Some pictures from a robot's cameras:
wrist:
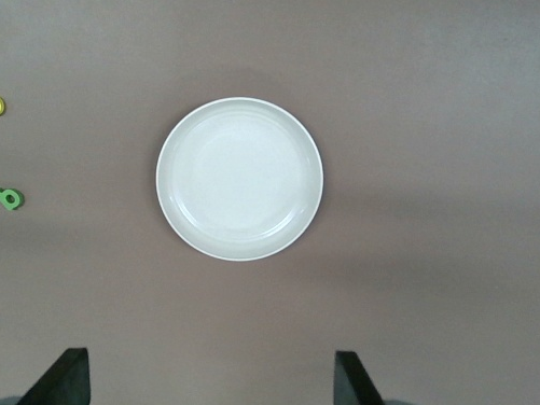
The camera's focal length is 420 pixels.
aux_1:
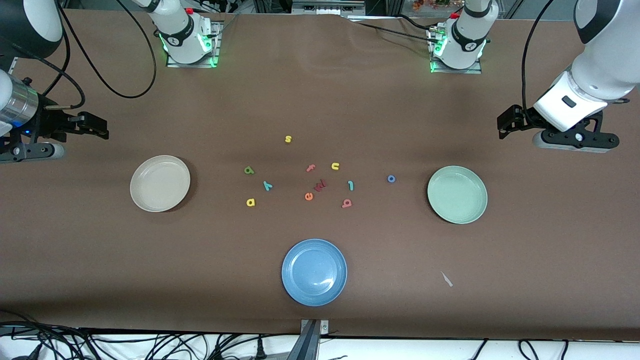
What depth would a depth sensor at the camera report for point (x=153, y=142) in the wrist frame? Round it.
Roughly 50cm from the viewpoint.
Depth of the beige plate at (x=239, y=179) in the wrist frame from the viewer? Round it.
Its depth is about 52cm.
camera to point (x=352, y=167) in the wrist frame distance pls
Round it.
52cm, roughly.
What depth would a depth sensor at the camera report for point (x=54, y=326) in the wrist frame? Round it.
I'd estimate 55cm.
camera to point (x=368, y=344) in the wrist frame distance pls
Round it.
About 59cm from the camera.
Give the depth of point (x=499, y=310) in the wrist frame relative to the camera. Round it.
That's 59cm.
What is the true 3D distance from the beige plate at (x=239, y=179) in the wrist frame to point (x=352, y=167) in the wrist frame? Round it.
The distance is about 14cm.
